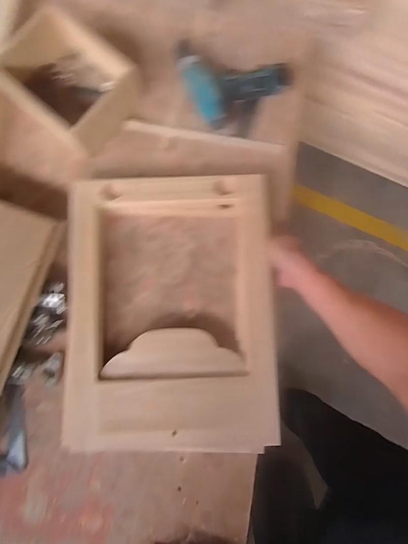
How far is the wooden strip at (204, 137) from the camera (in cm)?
61.5
